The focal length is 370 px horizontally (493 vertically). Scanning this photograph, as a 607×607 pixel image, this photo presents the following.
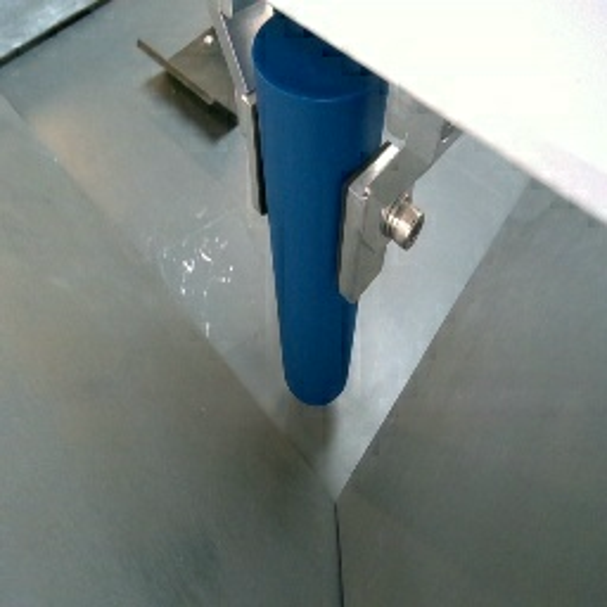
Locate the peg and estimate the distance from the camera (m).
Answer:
(316, 238), 0.126 m

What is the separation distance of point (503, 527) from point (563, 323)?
97mm

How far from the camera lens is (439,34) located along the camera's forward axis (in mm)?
64

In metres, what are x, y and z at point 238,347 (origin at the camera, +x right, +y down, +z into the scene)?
(-0.043, 0.025, 0.276)

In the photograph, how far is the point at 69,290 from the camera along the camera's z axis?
228 mm

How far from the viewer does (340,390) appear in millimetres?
208

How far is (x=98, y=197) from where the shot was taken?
1.129 feet

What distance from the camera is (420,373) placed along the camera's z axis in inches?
9.77

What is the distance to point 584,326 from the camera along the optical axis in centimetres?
18.6

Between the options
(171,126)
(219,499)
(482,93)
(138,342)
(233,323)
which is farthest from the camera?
(171,126)

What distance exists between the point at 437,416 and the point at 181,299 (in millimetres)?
198

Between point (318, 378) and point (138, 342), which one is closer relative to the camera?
point (318, 378)

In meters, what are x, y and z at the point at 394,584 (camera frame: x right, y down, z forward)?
(0.043, 0.093, 0.161)

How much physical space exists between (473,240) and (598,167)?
0.904ft

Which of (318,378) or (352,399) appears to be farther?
(352,399)

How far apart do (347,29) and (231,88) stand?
0.352 metres

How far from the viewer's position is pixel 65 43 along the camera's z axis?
17.87 inches

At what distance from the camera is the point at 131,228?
32.7cm
